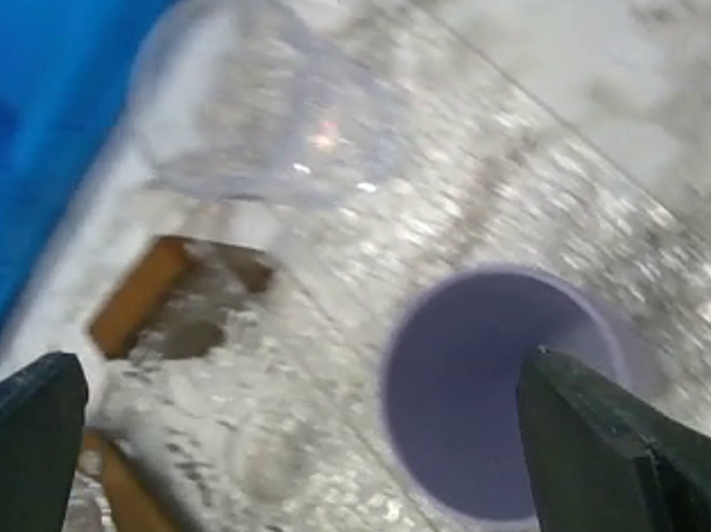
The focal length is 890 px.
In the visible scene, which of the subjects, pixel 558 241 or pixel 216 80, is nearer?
pixel 558 241

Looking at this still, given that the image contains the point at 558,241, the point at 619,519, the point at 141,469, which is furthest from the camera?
the point at 141,469

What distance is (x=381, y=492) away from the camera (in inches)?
15.57

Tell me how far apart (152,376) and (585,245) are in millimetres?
229

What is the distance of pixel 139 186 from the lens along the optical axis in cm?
47.1

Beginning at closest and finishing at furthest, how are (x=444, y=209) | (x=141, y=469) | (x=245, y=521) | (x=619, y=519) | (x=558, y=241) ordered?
(x=619, y=519), (x=558, y=241), (x=444, y=209), (x=245, y=521), (x=141, y=469)

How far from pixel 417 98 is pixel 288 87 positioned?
0.07 meters

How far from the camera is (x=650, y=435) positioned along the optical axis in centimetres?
10.3

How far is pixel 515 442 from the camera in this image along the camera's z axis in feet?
1.00

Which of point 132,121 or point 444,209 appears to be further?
point 132,121

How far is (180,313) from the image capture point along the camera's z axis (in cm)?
37.6

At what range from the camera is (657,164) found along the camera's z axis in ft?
1.15

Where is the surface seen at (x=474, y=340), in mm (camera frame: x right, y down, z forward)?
(40, 25, 299)

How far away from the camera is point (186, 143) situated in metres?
0.46

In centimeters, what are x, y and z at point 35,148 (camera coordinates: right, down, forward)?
(-15.8, -5.8, 43.6)

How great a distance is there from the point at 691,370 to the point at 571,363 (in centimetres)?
23.0

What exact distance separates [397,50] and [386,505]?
20.4 cm

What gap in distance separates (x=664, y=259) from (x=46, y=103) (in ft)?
0.96

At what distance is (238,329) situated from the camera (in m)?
0.44

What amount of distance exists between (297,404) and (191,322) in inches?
2.71

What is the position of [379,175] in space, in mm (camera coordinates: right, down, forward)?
(11, -41, 406)

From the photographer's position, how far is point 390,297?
15.74 inches

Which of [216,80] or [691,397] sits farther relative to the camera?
[216,80]
